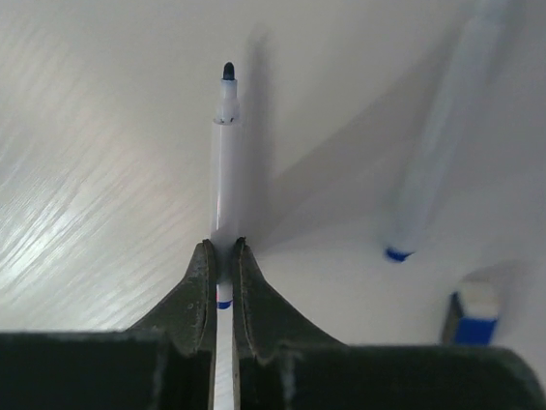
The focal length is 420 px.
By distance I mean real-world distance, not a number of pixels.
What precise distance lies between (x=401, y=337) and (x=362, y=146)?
0.078m

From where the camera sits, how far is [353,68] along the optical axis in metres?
0.120

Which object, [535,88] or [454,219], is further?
[454,219]

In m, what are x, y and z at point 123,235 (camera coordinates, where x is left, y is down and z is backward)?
(0.059, 0.012, -0.159)

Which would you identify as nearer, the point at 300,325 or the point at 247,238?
the point at 300,325

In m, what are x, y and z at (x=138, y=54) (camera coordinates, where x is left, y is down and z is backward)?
(0.042, -0.047, -0.125)

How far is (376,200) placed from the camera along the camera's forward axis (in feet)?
0.452

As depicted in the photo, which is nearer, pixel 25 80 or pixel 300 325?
pixel 300 325

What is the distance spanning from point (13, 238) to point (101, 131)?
0.235 ft

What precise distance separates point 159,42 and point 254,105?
3.5 centimetres

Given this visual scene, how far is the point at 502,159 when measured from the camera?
0.417 feet

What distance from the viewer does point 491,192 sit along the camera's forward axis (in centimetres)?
13.2

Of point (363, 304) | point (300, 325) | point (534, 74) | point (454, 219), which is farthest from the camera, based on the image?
point (363, 304)

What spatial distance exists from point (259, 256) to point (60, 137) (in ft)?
0.276

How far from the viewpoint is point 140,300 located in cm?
17.3

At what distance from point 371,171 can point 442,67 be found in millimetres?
35

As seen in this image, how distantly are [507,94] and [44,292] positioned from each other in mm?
191

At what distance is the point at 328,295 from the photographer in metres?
0.158

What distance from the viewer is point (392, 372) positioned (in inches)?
1.34

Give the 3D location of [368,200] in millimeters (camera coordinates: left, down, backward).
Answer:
(-30, -1, -138)

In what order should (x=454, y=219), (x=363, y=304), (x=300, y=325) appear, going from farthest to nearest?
(x=363, y=304), (x=454, y=219), (x=300, y=325)

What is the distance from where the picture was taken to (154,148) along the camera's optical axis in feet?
0.458

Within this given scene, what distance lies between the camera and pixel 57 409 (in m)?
0.029
